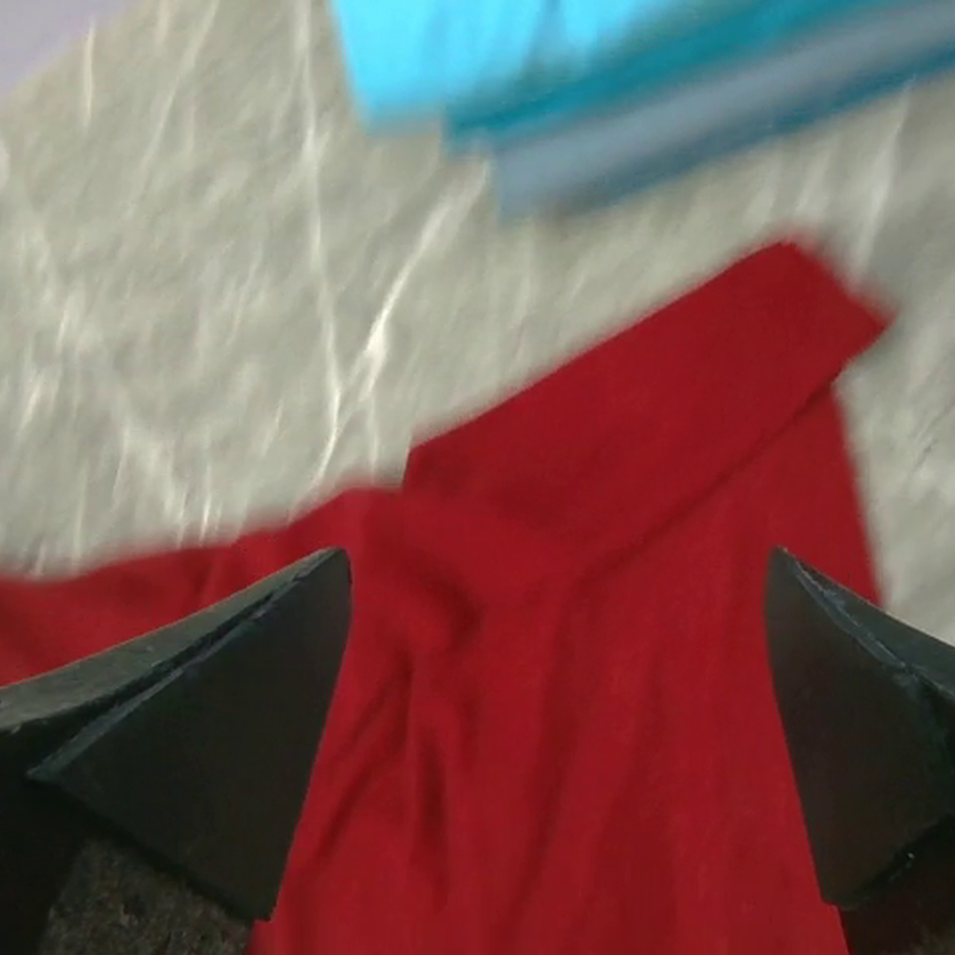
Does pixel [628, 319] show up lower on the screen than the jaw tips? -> No
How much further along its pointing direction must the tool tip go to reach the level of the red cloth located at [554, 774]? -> About 3.2 cm
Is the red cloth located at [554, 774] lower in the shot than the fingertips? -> Yes
